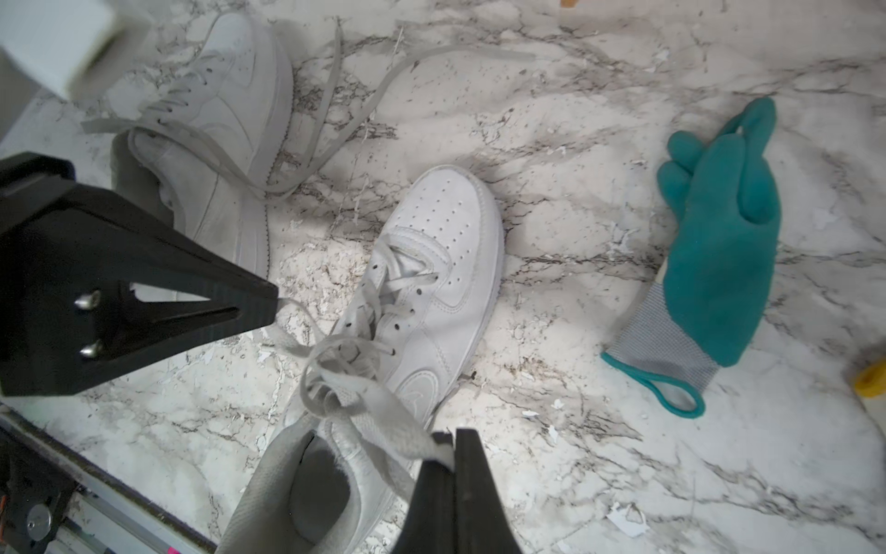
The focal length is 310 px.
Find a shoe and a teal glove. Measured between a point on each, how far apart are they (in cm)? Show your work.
Shoe: pixel (225, 108), depth ≈ 25.9 cm
Teal glove: pixel (690, 329), depth ≈ 21.4 cm
Offset across the image ≈ 38.9 cm
Depth offset = 25.9 - 21.4 = 4.5 cm
Total distance = sqrt(offset across the image^2 + depth offset^2) = sqrt(38.9^2 + 4.5^2) = 39.2 cm
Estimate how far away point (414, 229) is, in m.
0.21
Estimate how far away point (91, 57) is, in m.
0.08
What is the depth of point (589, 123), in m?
0.26
